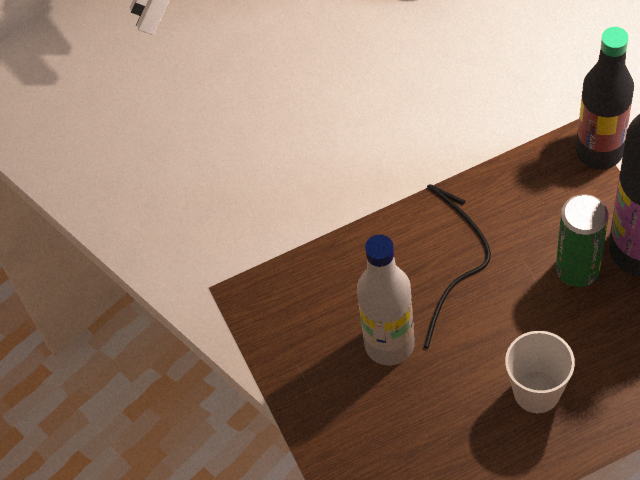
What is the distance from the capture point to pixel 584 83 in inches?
69.54

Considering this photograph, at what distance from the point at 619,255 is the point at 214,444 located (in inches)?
39.89

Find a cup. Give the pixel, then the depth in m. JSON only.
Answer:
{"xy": [539, 369], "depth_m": 1.732}

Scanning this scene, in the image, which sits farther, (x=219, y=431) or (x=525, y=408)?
(x=219, y=431)

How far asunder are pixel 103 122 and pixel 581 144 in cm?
62.5

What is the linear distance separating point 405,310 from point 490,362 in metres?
0.153

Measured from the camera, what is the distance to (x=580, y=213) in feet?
5.537

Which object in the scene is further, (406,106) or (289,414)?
(406,106)

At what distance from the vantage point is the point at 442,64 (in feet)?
6.477

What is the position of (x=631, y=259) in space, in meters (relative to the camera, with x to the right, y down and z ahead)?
(0.369, 0.023, 1.764)

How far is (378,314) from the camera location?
5.410ft

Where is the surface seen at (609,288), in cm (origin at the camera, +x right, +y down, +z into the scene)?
(34.7, 5.8, 178.7)

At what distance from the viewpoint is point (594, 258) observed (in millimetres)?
1733

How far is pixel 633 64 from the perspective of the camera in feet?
6.389

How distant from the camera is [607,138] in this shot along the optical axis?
71.28 inches

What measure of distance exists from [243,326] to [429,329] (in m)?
0.225

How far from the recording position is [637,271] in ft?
5.843

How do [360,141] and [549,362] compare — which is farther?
[360,141]
